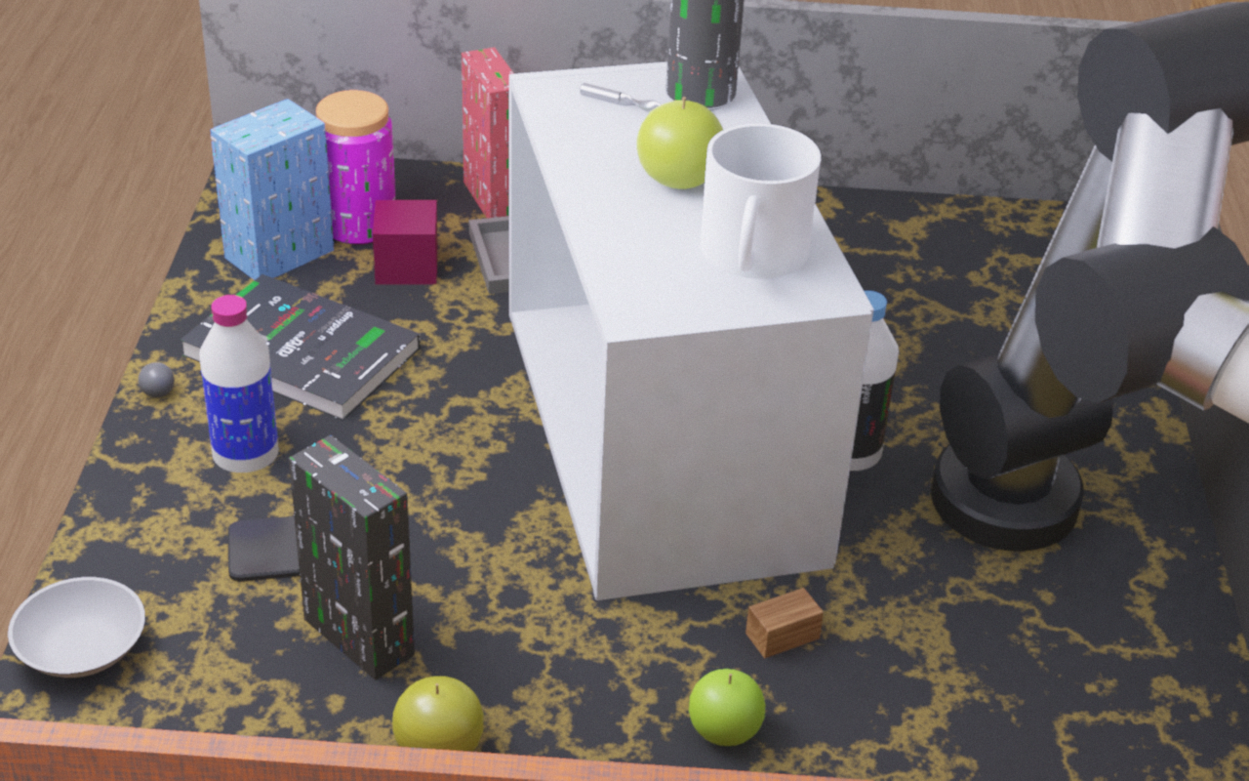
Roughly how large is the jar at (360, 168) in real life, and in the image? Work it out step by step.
Actual size ~ 16.2 cm
Endpoints: (350, 91), (370, 242)
Size in pixels = sqrt((370 - 350)**2 + (242 - 91)**2) = 152 px
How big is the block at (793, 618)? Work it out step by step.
Actual size ~ 6.5 cm
Endpoints: (748, 635), (821, 609)
Size in pixels = sqrt((821 - 748)**2 + (635 - 609)**2) = 77 px
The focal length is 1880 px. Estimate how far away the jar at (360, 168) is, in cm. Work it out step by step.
Depth = focal length * actual size / size in pixels = 1880 * 16.2 / 152 = 200.4 cm
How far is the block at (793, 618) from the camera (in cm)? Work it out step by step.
Depth = focal length * actual size / size in pixels = 1880 * 6.5 / 77 = 158.7 cm
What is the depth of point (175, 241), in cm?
338.5
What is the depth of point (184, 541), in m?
1.67
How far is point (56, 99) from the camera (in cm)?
375.6
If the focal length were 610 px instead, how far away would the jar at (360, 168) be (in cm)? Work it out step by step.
Depth = focal length * actual size / size in pixels = 610 * 16.2 / 152 = 65.0 cm
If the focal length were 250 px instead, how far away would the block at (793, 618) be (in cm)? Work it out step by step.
Depth = focal length * actual size / size in pixels = 250 * 6.5 / 77 = 21.1 cm
